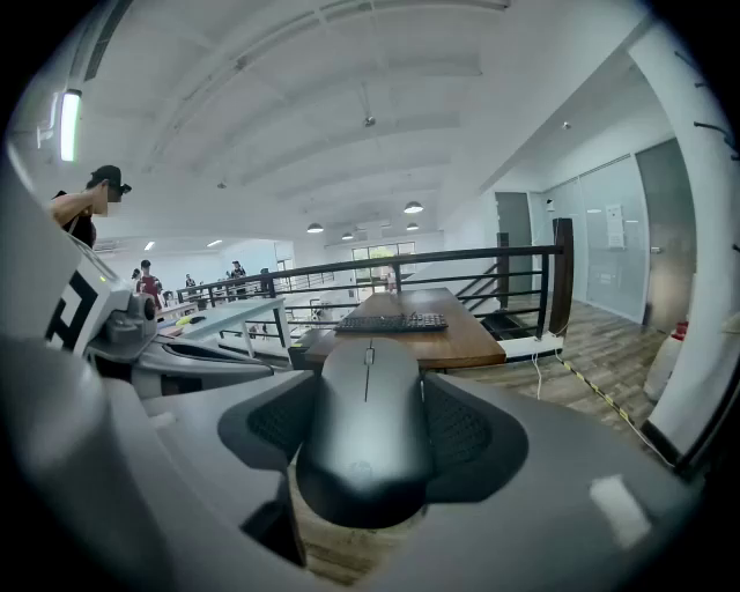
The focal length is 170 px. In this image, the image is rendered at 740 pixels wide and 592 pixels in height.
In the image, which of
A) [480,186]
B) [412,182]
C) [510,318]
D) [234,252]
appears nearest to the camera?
[510,318]

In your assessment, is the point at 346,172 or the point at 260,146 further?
the point at 346,172

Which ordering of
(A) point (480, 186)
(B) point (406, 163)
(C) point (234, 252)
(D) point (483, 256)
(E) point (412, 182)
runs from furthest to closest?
(C) point (234, 252) > (E) point (412, 182) > (B) point (406, 163) > (A) point (480, 186) > (D) point (483, 256)

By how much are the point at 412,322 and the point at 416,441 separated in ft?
1.983

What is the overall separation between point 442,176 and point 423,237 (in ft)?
10.240

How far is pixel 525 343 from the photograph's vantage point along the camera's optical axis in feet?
4.485

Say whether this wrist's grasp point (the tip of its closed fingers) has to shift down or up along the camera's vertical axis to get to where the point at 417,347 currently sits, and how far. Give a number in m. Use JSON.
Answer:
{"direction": "down", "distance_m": 0.118}

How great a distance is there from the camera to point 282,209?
5648mm

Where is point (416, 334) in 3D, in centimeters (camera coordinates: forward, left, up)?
(59.8, -16.3, -15.2)

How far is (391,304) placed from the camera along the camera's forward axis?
104.0 cm

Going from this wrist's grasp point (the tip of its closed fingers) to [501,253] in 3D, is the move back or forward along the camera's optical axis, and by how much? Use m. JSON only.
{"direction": "forward", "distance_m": 1.150}

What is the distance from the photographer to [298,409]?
0.073 meters

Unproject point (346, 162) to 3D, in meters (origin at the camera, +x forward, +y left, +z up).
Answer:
(3.853, 0.620, 3.305)

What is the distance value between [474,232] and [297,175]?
4.852 meters

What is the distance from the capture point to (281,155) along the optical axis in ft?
10.395

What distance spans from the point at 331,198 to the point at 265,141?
3190 mm

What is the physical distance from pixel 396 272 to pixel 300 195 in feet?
17.973

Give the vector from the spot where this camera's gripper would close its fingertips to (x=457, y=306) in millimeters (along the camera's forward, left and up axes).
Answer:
(720, -444, -24)

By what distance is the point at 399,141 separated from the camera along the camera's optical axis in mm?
3182

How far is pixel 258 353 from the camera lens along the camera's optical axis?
190.3 cm

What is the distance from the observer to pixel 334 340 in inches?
25.01

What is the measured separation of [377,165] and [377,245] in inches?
152.46

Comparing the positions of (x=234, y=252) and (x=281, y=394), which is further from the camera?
(x=234, y=252)

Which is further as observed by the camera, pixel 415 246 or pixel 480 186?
pixel 415 246

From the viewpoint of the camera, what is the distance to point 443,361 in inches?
17.15

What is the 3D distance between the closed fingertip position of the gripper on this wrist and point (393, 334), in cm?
53.0

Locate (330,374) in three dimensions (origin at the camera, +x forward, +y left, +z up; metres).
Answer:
(0.096, 0.024, -0.048)
